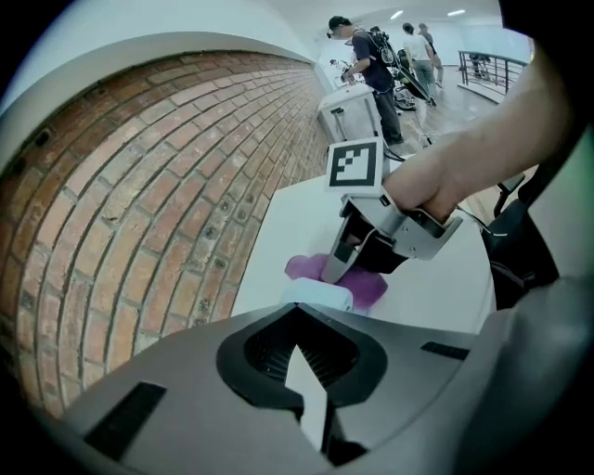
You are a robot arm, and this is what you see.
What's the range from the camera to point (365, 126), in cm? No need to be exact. I'd say 200 cm.
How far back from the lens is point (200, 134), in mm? Close to 333 mm.
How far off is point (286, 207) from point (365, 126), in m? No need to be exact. Around 2.72 m, point to point.
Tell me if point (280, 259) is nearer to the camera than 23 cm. No.
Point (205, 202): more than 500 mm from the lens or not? No.
